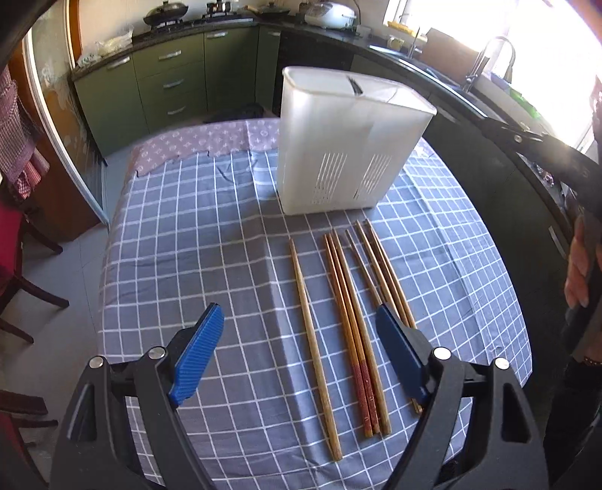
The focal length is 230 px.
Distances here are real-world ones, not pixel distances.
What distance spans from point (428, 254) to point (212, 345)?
28.4 cm

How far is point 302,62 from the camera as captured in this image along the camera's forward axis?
3.278 ft

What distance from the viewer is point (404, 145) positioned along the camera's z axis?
7.93 inches

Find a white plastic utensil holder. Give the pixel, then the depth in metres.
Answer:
[346, 143], 0.188 metres

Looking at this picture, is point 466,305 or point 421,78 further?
point 421,78

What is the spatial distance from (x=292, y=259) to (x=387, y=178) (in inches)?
5.65

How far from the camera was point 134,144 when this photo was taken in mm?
1241

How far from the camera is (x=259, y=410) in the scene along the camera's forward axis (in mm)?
167

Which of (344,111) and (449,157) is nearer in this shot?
(344,111)

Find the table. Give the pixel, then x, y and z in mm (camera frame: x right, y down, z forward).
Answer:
(180,241), at (-134, -6, 239)

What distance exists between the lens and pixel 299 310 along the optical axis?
8.68 inches

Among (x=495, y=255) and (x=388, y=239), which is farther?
(x=495, y=255)

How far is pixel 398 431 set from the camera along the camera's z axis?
16.4 cm

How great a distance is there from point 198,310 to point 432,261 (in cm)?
28.9

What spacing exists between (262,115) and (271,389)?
181.2 cm

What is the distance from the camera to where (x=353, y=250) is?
26.1 centimetres

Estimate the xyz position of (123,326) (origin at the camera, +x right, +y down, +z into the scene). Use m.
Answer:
(-0.183, 0.083, 0.180)

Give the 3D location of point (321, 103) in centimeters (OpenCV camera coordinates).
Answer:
(1.7, -10.6, 14.7)

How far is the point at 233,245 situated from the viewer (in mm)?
245
